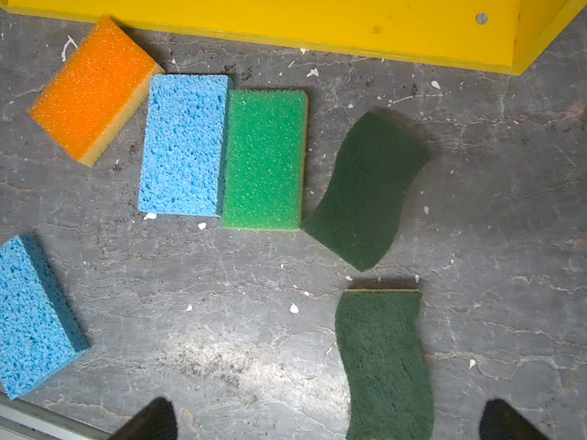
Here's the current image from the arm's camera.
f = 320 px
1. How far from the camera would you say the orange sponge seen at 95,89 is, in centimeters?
30.0 centimeters
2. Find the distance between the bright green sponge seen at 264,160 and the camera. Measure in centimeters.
27.8 centimeters
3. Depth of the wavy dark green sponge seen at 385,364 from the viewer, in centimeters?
25.8 centimeters
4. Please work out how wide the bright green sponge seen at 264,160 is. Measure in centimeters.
7.0 centimeters
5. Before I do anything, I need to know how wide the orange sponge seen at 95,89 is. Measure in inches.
3.0 inches
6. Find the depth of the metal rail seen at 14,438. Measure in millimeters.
308 millimeters
